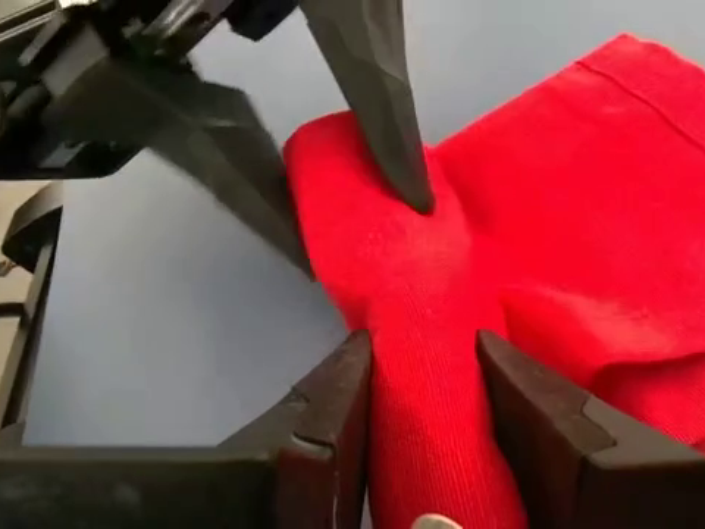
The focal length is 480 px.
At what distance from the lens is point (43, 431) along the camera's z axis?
5.73 inches

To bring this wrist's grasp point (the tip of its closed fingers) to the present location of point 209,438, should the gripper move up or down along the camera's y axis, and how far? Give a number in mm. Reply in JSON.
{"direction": "down", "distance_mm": 27}

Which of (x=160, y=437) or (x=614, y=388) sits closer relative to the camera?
(x=614, y=388)

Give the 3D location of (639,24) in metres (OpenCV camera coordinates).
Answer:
(0.103, -0.086, 0.162)

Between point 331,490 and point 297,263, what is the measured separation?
84mm

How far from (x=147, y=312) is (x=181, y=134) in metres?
0.063

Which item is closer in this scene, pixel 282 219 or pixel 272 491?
pixel 272 491

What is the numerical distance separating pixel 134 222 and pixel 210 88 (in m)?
0.070

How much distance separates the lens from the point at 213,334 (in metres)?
0.145

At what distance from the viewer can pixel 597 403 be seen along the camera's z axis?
0.227 feet

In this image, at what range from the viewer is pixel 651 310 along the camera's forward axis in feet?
0.328

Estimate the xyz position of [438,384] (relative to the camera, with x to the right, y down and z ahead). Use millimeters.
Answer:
(16, 22, 85)

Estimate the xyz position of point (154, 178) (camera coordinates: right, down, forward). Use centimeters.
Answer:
(-8.2, -3.6, 20.3)

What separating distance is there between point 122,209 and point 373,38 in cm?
13.3

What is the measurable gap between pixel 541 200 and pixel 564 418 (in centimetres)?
7.7

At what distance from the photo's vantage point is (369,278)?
0.106 meters

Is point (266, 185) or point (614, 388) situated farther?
point (266, 185)

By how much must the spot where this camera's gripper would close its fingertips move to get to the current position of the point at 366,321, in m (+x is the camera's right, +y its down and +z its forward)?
(-0.014, -0.007, -0.007)

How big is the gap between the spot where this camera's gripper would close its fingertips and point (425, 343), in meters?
0.018

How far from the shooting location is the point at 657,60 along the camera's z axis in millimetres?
136

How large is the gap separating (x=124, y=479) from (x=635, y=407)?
0.093 m

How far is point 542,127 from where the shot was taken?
0.138m

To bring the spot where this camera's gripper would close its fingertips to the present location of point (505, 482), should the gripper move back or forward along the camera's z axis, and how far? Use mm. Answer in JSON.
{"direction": "back", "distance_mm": 30}

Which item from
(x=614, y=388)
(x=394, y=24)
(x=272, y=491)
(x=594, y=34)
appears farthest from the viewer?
(x=594, y=34)

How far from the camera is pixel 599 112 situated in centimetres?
13.1

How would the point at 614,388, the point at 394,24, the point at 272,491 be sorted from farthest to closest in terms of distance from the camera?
the point at 394,24 > the point at 614,388 > the point at 272,491

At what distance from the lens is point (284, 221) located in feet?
0.434
